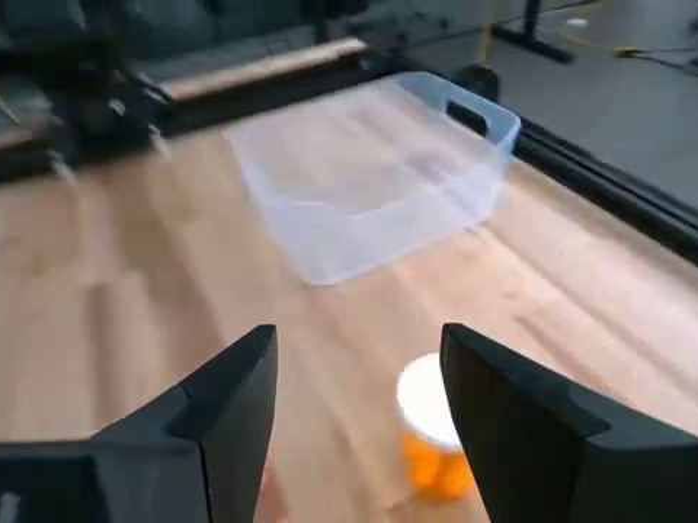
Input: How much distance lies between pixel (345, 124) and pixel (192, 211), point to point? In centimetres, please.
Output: roughly 20.8cm
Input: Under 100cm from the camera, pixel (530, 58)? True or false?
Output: false
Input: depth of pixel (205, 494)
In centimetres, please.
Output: roughly 5.8cm
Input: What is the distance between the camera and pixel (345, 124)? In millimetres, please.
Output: roughly 532mm
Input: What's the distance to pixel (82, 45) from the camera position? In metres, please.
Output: roughly 0.453m
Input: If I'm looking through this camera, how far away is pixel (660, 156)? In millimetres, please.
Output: roughly 2002mm
